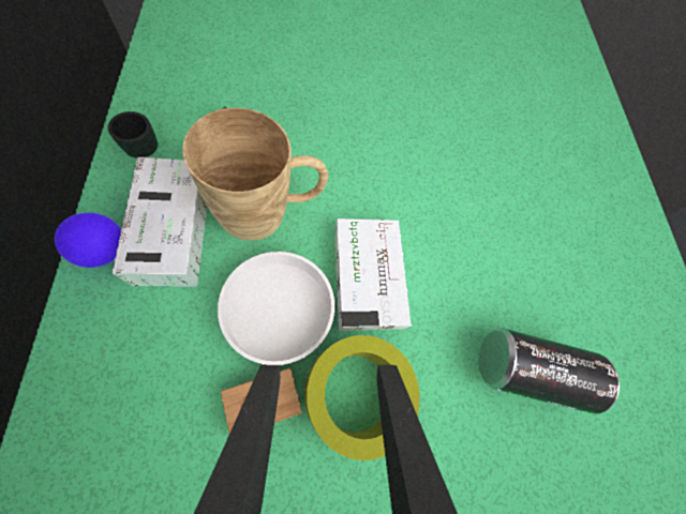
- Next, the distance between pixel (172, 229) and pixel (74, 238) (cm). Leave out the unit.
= 8.4
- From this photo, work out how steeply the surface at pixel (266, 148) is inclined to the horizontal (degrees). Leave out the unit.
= 88
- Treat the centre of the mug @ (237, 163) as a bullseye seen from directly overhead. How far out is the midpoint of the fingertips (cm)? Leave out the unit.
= 20.7
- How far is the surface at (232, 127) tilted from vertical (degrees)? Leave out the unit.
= 1
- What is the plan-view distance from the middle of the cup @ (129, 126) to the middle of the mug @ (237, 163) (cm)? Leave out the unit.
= 16.8
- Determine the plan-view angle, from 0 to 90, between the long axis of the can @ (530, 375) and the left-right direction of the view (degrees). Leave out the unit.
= 13
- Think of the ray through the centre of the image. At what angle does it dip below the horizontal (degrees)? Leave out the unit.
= 67
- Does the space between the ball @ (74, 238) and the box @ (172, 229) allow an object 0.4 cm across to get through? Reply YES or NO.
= YES.
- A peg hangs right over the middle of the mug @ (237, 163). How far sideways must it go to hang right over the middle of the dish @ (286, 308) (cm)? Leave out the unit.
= 13.0
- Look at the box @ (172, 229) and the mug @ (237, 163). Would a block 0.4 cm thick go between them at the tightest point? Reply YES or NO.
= YES.
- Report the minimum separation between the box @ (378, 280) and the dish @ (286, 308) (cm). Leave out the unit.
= 0.8
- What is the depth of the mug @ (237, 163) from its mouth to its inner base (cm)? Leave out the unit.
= 11.9
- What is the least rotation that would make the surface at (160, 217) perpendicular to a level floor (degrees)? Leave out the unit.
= 90
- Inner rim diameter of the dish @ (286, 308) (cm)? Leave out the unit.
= 11.3
